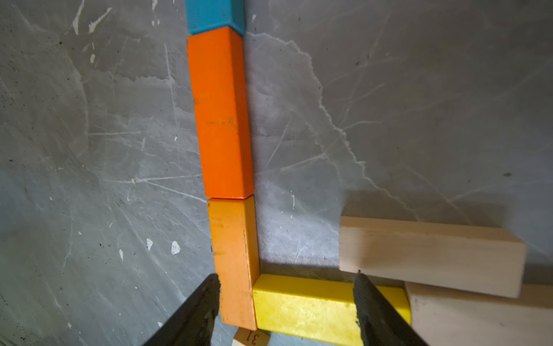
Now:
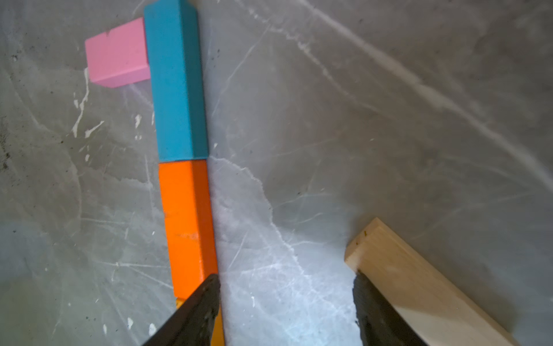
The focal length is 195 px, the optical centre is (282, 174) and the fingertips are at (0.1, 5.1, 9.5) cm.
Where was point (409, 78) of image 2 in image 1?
out of view
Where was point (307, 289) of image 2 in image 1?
[359, 177]
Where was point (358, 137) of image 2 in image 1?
out of view
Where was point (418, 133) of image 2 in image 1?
out of view
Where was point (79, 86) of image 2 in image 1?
out of view
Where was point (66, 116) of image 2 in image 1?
[63, 8]
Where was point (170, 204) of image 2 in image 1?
[201, 86]
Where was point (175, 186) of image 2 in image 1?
[209, 62]
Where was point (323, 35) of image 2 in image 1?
out of view
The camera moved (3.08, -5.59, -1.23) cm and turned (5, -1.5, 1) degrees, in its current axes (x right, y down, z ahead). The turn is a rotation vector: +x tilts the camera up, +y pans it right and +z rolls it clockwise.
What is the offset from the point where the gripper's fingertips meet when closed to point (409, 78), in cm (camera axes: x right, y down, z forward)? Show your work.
Match in image 1: out of view, so can't triangulate
Depth by eye: about 9.4 cm
Right of the camera: about 6.1 cm
Down from the camera: about -4.3 cm
From the fingertips = (right, down, depth) - fingertips = (6.1, -4.3, 9.4) - (0.1, 5.1, 9.5) = (6.0, -9.4, -0.1) cm
Is that point where the fingertips would close? no
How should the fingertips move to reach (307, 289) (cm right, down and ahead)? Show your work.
Match in image 1: (359, 177)
Lens distortion: small
With the camera's turn undone = (359, 177) rotated by (-5, 1.5, -1) degrees = (366, 193)
Disparity in y = 193 - 289 = -96 px
Pixels from centre = 193 - 174 = 19 px
Depth = (focal length * move down - pixels from centre * move ahead) / disparity = (195 * (-5.59) - 19 * (-1.23)) / (-96) = (-1090.05 - (-23.37)) / (-96) = -1066.68 / (-96) = 11.1 cm
Right of the camera: about 1.4 cm
Down from the camera: about 6.1 cm
From the fingertips = (right, down, depth) - fingertips = (1.4, 6.1, 11.1) - (0.1, 5.1, 9.5) = (1.3, 1.0, 1.6) cm
Is that point where the fingertips would close? maybe
